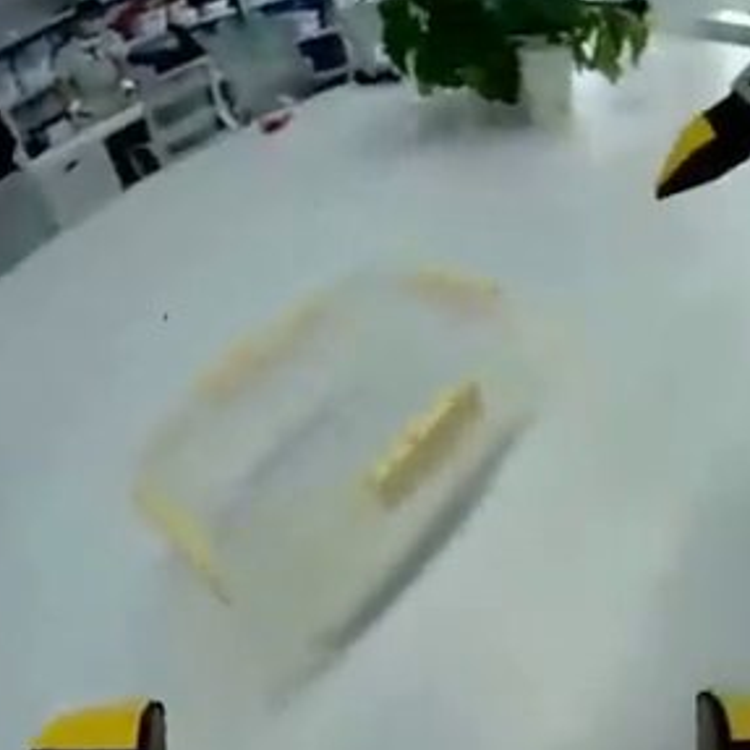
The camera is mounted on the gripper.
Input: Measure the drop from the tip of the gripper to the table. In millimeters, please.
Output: 92 millimeters
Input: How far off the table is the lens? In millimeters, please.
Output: 216 millimeters
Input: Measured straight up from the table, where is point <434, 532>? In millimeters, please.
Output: 0 millimeters
